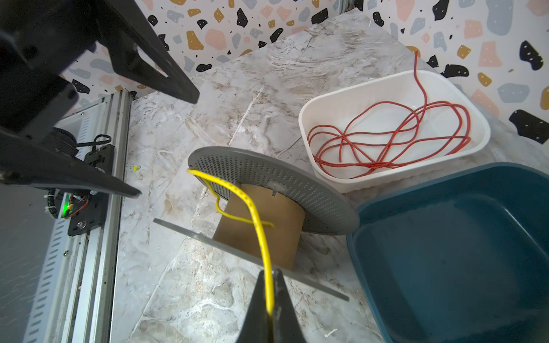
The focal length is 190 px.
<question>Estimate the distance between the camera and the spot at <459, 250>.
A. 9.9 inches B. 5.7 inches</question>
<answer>A. 9.9 inches</answer>
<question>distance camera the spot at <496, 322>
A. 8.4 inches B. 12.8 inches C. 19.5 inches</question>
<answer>A. 8.4 inches</answer>
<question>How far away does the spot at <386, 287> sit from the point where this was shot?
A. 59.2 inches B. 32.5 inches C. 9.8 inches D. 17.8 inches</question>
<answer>C. 9.8 inches</answer>
